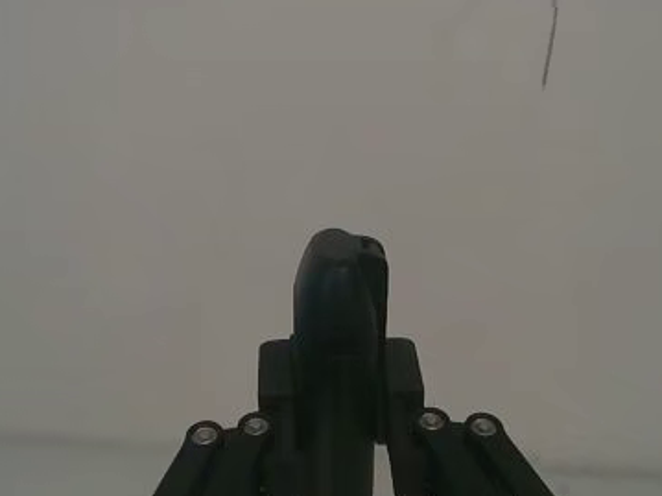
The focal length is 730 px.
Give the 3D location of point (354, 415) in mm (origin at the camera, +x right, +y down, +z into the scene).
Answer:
(5, 35, 154)

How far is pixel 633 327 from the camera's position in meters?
0.459

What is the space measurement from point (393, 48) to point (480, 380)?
0.217 m

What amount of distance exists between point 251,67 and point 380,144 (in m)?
0.089

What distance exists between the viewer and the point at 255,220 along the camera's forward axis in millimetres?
447

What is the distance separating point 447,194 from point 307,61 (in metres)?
0.115

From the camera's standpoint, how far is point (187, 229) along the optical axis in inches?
17.76

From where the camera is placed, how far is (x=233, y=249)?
1.491ft

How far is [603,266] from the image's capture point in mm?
448

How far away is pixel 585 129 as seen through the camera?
1.387ft

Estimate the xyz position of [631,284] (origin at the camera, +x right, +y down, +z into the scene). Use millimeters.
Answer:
(184, 22, 451)

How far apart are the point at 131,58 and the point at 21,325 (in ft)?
0.638

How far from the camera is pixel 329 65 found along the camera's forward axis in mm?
416

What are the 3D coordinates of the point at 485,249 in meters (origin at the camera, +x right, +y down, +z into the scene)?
(0.094, 0.001, 0.448)

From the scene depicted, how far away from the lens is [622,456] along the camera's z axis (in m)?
0.476

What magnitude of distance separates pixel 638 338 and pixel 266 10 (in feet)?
0.999

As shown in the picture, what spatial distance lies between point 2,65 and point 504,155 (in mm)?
305

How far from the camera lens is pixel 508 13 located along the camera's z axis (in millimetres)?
404
